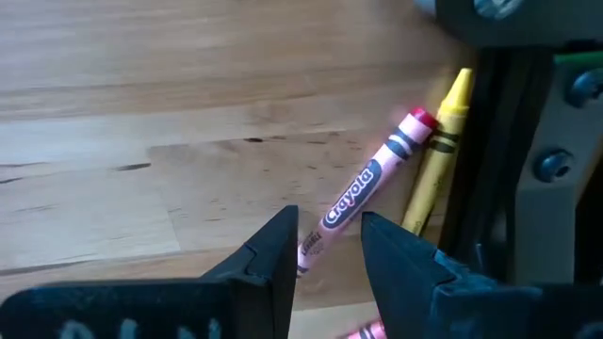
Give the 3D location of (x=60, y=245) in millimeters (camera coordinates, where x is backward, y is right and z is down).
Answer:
(-108, -88, 27)

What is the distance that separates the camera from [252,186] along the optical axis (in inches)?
4.01

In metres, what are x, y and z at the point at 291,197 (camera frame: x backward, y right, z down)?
(-0.105, -0.005, 0.009)

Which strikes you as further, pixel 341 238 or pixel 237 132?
pixel 341 238

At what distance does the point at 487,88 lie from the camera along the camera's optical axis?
86mm

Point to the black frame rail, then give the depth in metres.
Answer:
[499,189], 0.088 metres

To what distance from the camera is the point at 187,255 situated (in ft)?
0.38

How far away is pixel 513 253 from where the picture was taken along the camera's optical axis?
0.09 metres

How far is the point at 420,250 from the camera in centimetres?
7.5

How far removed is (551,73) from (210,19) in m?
0.08

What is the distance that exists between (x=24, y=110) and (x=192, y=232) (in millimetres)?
59

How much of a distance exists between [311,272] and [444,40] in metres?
0.10

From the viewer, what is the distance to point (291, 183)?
10.2cm

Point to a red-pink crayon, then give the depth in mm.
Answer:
(367, 192), 105 mm

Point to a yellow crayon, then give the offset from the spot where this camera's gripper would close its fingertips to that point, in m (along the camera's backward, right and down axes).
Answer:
(435, 160), offset (0.010, 0.031, -0.021)

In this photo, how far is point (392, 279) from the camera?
7.8cm

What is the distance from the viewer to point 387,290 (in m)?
0.08

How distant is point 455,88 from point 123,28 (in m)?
0.09

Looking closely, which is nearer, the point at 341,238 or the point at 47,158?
the point at 47,158
